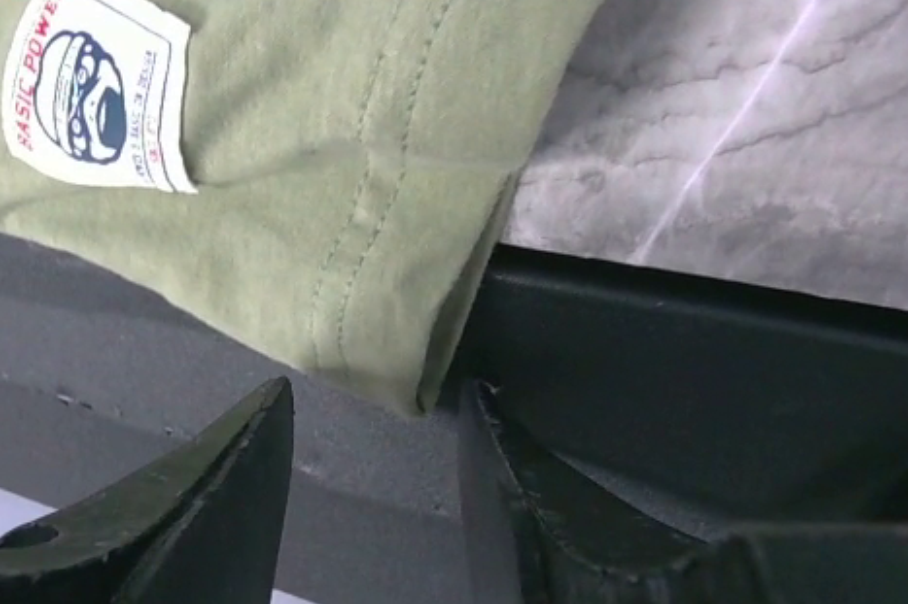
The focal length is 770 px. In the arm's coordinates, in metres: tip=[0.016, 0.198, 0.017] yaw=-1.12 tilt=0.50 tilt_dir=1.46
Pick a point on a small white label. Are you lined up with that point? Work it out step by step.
Small white label: at (98, 55)
Where the gripper would land: (373, 403)
Error right in the image ≈ -0.052 m
Error up in the image ≈ 0.062 m
Image right, in the arm's axes = (cos(yaw), sin(yaw)) = (cos(-1.12), sin(-1.12)) = (0.436, -0.900)
Image up, in the arm's axes = (-sin(yaw), cos(yaw)) = (0.900, 0.436)
Move = error right × image right + error up × image up = -0.052 × (0.436, -0.900) + 0.062 × (0.900, 0.436) = (0.033, 0.074) m
Target = tip + move = (0.016, 0.198) + (0.033, 0.074) = (0.049, 0.272) m
Length of the move = √(0.033² + 0.074²) = 0.081 m
Lined up (within 0.02 m)? 0.081 ≥ 0.02, so no
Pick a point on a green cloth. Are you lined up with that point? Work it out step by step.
Green cloth: at (387, 2)
Where the gripper would land: (373, 403)
Error right in the image ≈ 0.004 m
Error up in the image ≈ 0.075 m
Image right, in the arm's axes = (cos(yaw), sin(yaw)) = (cos(-1.12), sin(-1.12)) = (0.436, -0.900)
Image up, in the arm's axes = (-sin(yaw), cos(yaw)) = (0.900, 0.436)
Move = error right × image right + error up × image up = 0.004 × (0.436, -0.900) + 0.075 × (0.900, 0.436) = (0.069, 0.029) m
Target = tip + move = (0.016, 0.198) + (0.069, 0.029) = (0.085, 0.227) m
Length of the move = √(0.069² + 0.029²) = 0.075 m
Lined up (within 0.02 m)? 0.075 ≥ 0.02, so no
